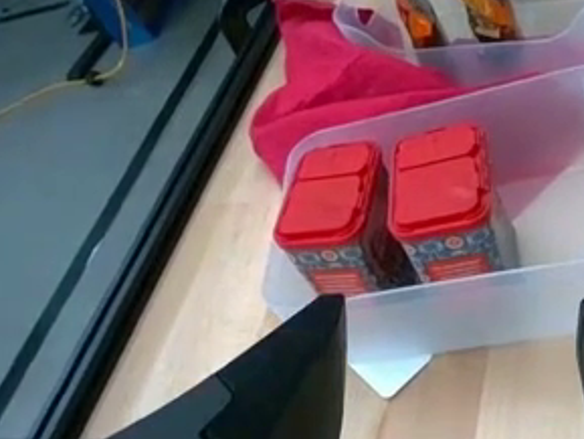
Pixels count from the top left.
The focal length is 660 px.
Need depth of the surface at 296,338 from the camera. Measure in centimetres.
Depth: 8.8 centimetres.
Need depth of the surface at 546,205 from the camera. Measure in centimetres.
Depth: 36.4 centimetres.
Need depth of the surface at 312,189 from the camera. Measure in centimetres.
Depth: 33.3 centimetres.
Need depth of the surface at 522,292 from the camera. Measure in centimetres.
Depth: 27.9 centimetres.
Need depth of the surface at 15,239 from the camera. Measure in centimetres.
Depth: 231.5 centimetres.
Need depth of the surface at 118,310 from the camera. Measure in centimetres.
Depth: 44.5 centimetres.
